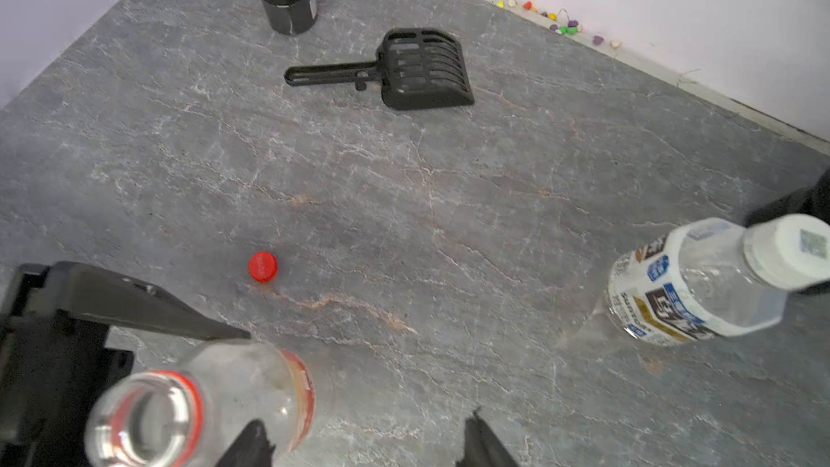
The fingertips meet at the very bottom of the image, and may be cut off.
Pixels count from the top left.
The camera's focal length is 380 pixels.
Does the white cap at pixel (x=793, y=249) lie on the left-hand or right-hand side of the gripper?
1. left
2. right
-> 2
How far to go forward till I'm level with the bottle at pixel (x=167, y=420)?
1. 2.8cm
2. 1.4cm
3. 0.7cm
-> 1
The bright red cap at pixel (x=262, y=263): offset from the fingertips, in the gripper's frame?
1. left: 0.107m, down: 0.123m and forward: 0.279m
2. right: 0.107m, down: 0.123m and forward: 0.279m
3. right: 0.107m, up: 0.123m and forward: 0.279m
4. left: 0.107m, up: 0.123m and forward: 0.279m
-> 1
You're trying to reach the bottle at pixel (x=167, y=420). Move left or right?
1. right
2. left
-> 2
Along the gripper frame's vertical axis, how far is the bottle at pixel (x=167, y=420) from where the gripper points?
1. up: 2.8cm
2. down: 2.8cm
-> 2
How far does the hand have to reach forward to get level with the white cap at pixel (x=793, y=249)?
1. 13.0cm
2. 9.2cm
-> 2
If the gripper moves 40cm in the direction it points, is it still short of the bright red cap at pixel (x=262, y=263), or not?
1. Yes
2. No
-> 2
